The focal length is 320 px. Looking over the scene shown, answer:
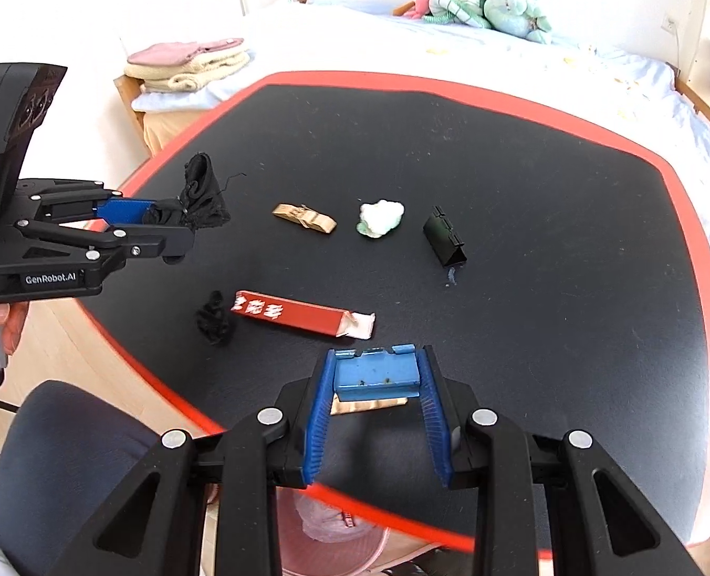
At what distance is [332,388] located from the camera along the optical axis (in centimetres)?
11.3

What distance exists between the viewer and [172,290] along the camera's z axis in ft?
0.785

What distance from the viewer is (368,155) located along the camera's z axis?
1.006 ft

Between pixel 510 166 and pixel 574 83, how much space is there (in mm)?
653

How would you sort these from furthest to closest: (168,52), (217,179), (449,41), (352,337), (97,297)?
(449,41)
(168,52)
(217,179)
(97,297)
(352,337)

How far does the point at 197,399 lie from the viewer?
0.187 m

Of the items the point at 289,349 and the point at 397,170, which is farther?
the point at 397,170

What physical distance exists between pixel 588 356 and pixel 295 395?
19.0cm

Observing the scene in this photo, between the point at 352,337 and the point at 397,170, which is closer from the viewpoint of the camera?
the point at 352,337

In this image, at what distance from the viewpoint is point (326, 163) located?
1.004ft

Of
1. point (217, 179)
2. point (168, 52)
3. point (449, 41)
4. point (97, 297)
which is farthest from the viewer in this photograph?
point (449, 41)

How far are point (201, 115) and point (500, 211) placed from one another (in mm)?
771

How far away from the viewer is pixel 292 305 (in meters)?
0.203

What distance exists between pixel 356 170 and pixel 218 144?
206 millimetres

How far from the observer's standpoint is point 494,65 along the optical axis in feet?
2.023

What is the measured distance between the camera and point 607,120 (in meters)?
0.461

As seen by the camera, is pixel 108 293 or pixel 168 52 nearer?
pixel 108 293

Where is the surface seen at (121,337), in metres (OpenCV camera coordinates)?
(-0.198, 0.043, 0.219)

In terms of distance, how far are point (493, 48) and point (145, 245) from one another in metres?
1.048

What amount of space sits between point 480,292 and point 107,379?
992 millimetres

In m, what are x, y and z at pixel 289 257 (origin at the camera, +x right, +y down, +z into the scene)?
(-0.051, -0.023, 0.244)

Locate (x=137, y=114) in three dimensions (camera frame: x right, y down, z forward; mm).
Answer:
(-746, -574, 791)

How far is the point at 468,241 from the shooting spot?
234mm
